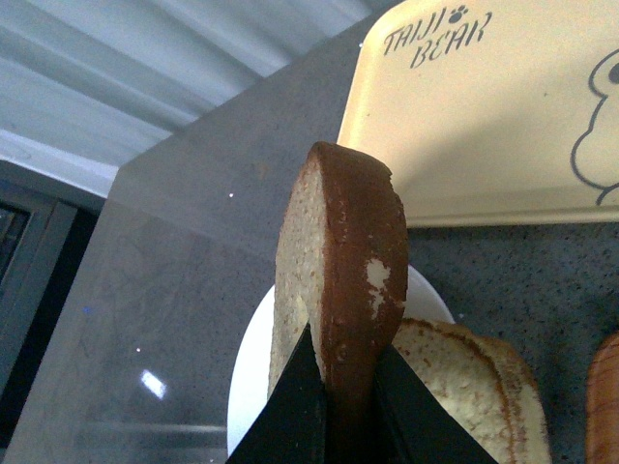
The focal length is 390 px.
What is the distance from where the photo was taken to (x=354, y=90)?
1.206 ft

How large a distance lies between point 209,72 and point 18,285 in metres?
0.77

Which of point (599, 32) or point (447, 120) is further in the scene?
point (447, 120)

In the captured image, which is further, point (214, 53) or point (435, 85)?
point (214, 53)

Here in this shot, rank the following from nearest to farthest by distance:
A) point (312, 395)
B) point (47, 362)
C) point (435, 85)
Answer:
point (312, 395), point (435, 85), point (47, 362)

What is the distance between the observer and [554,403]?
173 mm

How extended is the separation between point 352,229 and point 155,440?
1.521 feet

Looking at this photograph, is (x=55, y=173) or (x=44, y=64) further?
(x=55, y=173)

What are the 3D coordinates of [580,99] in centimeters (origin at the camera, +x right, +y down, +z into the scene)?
(15.1, -7.6, 21.2)

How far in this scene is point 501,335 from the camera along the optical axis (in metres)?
0.20

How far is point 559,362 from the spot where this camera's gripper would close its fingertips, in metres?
0.14

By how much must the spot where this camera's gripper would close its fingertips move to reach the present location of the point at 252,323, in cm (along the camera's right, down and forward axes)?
(-5.6, 5.2, 22.8)

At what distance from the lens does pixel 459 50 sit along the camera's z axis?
0.966 feet

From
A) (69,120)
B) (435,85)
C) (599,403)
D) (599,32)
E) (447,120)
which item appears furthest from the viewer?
(69,120)

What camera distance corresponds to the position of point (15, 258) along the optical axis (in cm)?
94.2

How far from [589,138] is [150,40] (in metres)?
0.56

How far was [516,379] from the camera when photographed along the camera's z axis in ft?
0.43

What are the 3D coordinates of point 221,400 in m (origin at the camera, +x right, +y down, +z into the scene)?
(-0.085, 0.158, 0.368)

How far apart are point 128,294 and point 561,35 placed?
684mm

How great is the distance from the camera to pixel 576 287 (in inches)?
7.26

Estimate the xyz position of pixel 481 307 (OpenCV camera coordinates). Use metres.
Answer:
(0.096, 0.040, 0.216)

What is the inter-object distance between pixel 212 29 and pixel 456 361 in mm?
523

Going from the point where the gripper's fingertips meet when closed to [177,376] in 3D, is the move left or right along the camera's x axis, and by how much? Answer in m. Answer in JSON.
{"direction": "left", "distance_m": 0.162}

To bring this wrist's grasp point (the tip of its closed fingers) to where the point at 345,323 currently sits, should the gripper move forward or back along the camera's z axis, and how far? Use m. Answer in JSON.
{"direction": "back", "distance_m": 0.026}

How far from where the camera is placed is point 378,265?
3.08 inches

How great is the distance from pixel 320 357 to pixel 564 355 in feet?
0.52

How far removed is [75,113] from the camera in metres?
0.76
